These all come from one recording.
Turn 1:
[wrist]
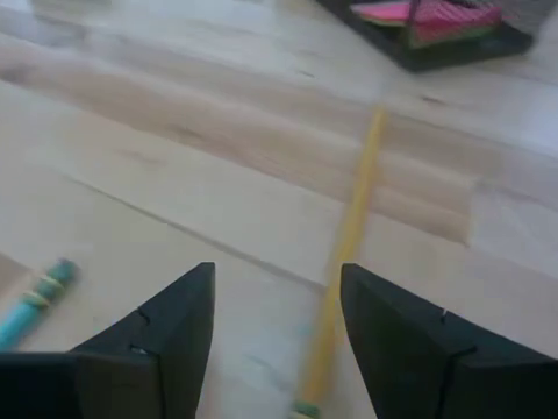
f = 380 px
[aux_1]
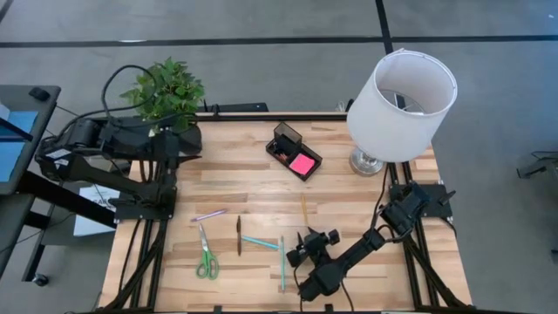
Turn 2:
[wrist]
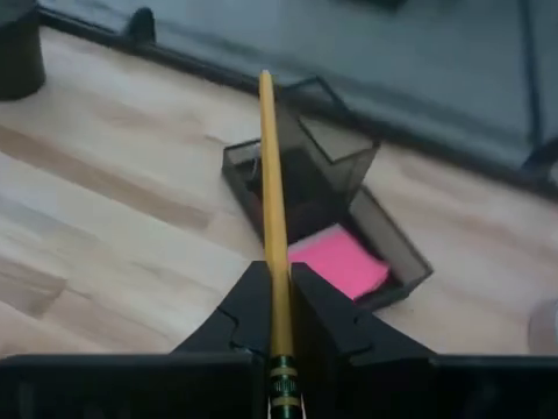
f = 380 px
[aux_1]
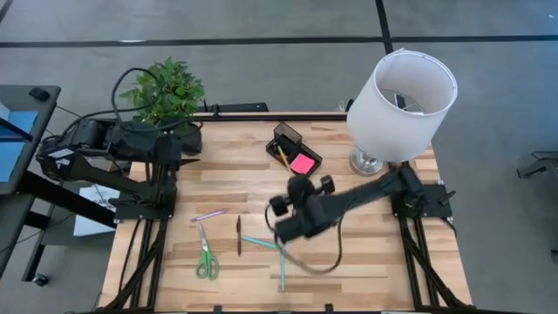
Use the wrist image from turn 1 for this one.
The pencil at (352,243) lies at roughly 6.1 inches from the camera.
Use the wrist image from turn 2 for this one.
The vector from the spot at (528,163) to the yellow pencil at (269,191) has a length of 20.2 inches.
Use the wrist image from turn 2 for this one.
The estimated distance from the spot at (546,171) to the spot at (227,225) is 15.8 inches.
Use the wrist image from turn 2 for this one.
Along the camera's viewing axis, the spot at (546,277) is 16.2 inches out.
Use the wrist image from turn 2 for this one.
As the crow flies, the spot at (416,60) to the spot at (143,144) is 83.2 inches.
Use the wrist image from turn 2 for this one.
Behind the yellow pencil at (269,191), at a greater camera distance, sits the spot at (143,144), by 11.4 inches.
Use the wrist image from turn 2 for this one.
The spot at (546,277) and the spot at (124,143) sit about 18.7 inches from each other.
